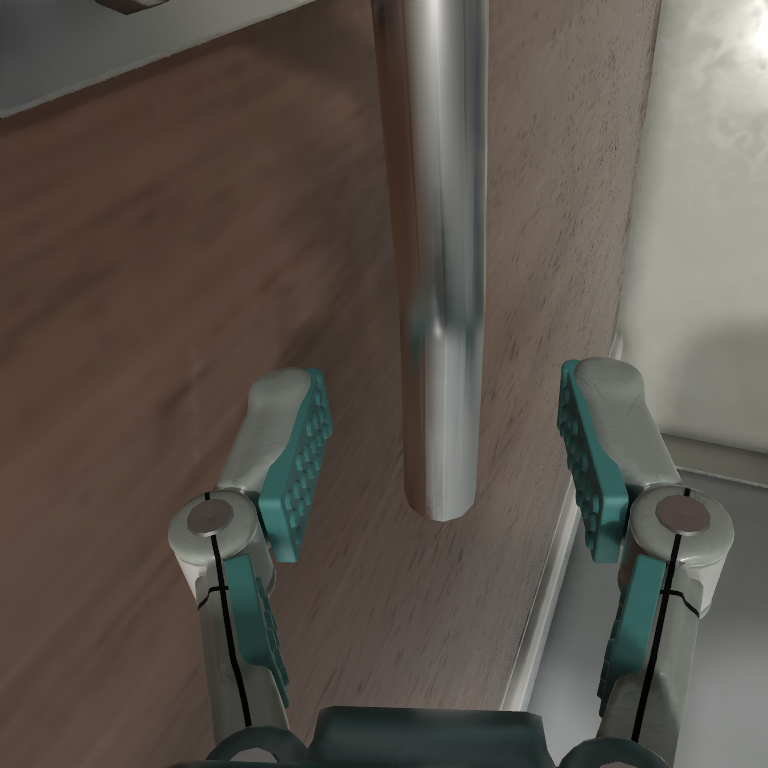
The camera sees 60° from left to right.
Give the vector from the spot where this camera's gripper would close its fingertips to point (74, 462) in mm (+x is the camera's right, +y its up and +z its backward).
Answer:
(-67, -7, -1)

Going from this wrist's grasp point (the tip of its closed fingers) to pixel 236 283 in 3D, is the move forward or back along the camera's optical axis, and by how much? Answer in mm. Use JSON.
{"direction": "forward", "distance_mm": 36}

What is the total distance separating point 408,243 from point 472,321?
1.7 cm

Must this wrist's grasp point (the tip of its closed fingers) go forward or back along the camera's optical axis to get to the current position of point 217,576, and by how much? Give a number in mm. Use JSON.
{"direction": "back", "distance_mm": 31}

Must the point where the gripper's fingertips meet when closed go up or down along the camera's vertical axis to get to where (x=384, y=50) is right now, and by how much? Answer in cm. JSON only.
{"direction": "up", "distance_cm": 5.2}

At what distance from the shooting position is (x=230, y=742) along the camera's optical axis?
0.070 metres

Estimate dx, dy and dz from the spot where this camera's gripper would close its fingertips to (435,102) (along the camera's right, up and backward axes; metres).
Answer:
(-0.003, 0.045, 0.031)

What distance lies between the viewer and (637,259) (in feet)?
3.788

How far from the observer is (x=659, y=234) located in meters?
1.113

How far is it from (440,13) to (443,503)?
0.096 meters

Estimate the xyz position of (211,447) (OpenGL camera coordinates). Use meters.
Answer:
(-0.041, -0.015, -0.158)

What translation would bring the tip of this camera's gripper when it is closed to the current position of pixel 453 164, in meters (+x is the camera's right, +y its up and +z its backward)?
(0.000, 0.039, 0.026)

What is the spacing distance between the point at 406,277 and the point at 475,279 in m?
0.011

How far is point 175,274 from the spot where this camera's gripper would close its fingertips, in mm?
63

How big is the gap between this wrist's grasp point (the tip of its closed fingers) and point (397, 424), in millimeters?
151

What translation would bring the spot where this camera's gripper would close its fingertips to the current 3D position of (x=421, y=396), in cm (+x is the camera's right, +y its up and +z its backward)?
(-0.3, 0.5, -0.2)

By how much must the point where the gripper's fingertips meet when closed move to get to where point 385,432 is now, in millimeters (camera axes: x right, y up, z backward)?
(-10, -12, -140)

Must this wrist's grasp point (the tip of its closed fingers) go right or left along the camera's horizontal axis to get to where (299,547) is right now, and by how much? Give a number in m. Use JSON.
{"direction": "left", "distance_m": 0.024}

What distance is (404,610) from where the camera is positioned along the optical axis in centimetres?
32.7

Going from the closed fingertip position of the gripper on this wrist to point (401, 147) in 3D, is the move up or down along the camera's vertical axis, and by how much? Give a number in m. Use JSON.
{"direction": "up", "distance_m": 0.041}
